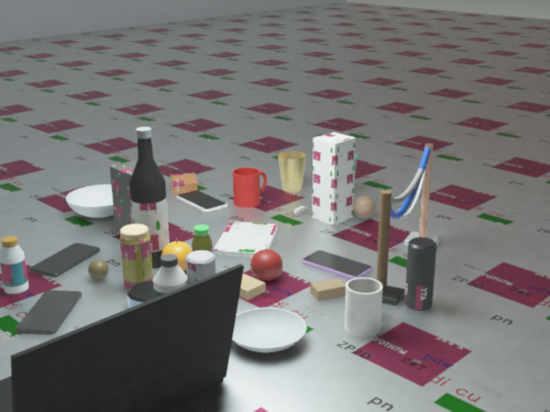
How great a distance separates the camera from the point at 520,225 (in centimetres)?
183.8

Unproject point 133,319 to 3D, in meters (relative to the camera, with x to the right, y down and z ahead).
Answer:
(-0.186, 0.150, 0.991)

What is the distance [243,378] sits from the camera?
1230 millimetres

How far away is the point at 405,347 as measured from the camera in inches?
51.80

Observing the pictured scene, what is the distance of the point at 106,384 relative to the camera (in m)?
1.015

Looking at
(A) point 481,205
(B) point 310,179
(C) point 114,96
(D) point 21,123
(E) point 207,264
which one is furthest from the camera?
(C) point 114,96

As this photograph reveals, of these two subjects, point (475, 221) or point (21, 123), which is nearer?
point (475, 221)

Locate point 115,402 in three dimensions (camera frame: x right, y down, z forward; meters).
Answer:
(-0.222, 0.274, 1.047)

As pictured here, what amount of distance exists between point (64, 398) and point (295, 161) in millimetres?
1172

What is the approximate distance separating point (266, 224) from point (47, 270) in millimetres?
525

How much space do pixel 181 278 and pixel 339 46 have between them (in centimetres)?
335.4

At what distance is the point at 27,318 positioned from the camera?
140.1 cm

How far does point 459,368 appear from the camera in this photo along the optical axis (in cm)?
125.2

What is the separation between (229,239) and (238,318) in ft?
1.291

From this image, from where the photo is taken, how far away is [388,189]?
2091 mm

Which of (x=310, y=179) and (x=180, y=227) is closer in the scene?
(x=180, y=227)

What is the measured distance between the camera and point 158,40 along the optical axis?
4738mm
